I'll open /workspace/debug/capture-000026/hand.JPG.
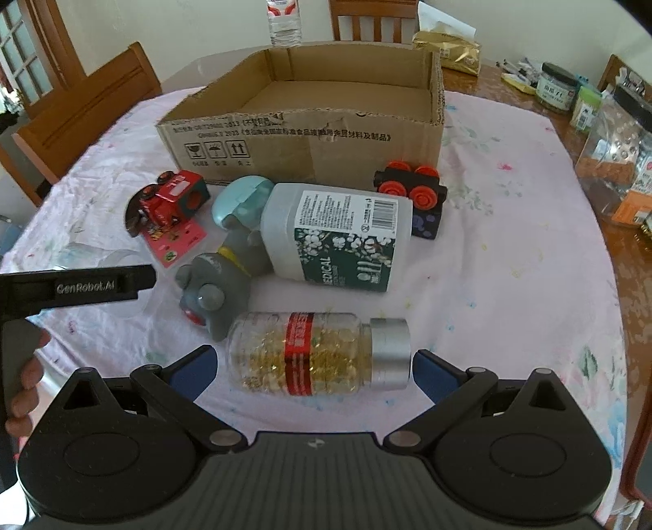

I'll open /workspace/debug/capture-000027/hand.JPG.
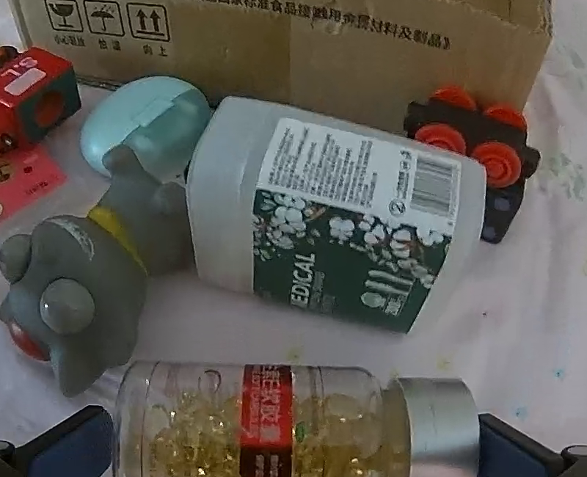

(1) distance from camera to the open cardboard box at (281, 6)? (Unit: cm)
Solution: 19.9 centimeters.
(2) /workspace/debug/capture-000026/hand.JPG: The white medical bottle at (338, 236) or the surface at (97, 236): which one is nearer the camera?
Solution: The white medical bottle at (338, 236).
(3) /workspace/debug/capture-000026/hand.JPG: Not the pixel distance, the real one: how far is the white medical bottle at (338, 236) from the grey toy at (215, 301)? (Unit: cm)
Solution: 8.1 centimeters.
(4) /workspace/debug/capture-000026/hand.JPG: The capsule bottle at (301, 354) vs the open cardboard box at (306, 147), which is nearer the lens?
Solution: The capsule bottle.
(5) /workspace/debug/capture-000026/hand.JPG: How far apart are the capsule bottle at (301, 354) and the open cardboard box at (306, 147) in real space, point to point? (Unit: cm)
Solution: 15.8 centimeters.
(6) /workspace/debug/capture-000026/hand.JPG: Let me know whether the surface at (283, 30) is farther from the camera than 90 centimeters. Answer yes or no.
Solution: No.
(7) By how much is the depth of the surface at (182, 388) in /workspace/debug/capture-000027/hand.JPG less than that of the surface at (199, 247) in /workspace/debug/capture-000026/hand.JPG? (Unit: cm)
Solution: 11.7 centimeters.
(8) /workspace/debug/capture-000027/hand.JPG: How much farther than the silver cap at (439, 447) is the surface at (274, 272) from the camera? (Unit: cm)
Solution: 6.0 centimeters.
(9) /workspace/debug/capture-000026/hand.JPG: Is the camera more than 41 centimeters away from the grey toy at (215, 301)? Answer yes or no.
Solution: No.
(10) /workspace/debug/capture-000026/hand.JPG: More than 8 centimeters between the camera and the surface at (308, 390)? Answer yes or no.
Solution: Yes.
